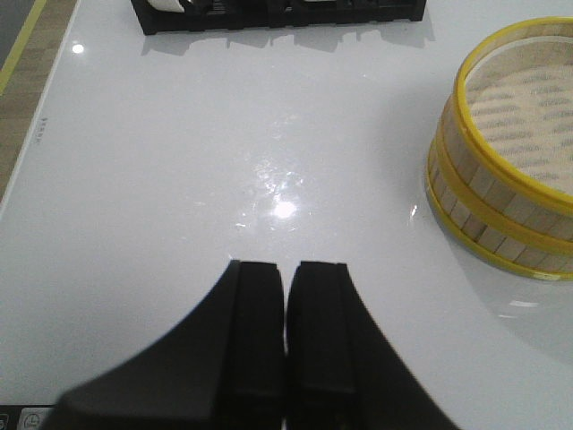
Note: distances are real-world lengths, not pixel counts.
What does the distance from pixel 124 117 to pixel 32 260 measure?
0.203m

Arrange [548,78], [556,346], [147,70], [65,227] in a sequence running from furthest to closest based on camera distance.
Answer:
[147,70], [65,227], [548,78], [556,346]

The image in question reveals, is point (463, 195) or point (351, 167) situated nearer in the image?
point (463, 195)

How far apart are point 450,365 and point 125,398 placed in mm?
380

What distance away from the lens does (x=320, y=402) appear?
7.3 centimetres

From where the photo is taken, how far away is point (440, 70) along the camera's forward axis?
57.0cm

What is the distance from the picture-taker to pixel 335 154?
0.512m

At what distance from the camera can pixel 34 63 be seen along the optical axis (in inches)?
71.22

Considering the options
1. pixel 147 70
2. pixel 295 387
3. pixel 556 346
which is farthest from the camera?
pixel 147 70

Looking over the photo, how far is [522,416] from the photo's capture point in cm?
36.0

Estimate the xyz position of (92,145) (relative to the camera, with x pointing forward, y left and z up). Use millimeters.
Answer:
(543, 239, 61)

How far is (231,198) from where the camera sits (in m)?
0.488

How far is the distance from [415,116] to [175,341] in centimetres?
50.1

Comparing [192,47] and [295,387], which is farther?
[192,47]

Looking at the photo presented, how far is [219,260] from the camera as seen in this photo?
450 millimetres

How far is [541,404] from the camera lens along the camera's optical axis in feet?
1.193

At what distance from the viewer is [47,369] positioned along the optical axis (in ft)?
1.326

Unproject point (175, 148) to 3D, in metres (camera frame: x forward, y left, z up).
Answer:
(0.533, 0.136, 0.057)

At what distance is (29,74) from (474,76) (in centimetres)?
185.4

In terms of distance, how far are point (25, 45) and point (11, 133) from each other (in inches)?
19.39

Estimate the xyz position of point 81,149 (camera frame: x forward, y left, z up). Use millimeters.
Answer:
(541, 252, 56)

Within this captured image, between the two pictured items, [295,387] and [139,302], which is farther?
[139,302]

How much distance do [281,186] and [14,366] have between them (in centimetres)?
30.9
